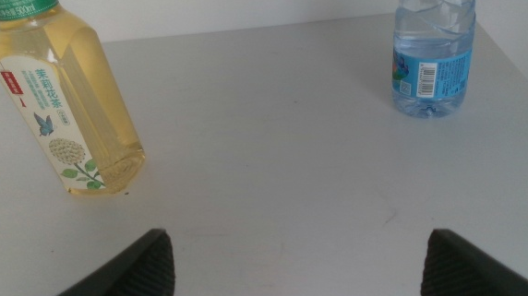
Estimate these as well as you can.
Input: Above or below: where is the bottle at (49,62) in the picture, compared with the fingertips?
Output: Above.
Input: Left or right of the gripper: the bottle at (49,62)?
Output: Left.
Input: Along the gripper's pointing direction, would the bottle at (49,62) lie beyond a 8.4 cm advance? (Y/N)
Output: Y.
